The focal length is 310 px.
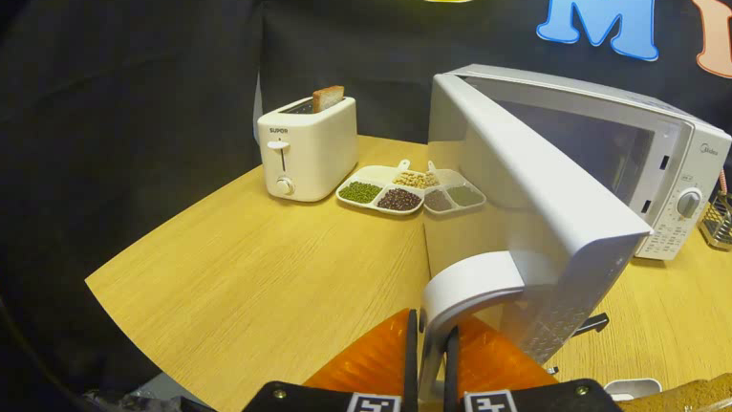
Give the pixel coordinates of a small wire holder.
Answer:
(724, 220)

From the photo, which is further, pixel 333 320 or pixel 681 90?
pixel 681 90

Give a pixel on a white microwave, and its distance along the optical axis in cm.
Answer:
(669, 158), 24.7 cm

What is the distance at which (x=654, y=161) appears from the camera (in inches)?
10.39

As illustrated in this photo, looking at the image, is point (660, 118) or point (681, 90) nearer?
point (660, 118)

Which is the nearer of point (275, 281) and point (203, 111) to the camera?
point (275, 281)

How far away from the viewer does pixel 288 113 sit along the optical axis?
1.668ft

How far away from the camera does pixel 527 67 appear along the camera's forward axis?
63.2cm

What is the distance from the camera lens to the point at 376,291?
0.350 m

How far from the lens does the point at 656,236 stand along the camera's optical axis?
0.292 m

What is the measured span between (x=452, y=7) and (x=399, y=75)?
263mm

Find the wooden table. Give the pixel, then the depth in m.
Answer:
[258, 282], 0.367 m

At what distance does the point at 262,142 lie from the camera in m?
0.488

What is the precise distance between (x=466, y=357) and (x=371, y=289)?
0.266m

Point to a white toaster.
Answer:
(308, 148)

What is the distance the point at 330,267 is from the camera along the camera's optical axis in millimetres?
393

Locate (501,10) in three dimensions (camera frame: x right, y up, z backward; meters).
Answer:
(0.310, 0.561, -0.581)

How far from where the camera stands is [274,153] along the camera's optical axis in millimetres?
490

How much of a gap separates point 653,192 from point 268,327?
0.509 metres

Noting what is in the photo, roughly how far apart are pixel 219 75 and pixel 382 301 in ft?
2.798

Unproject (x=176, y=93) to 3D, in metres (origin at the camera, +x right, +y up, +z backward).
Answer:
(-0.538, 0.329, -0.686)
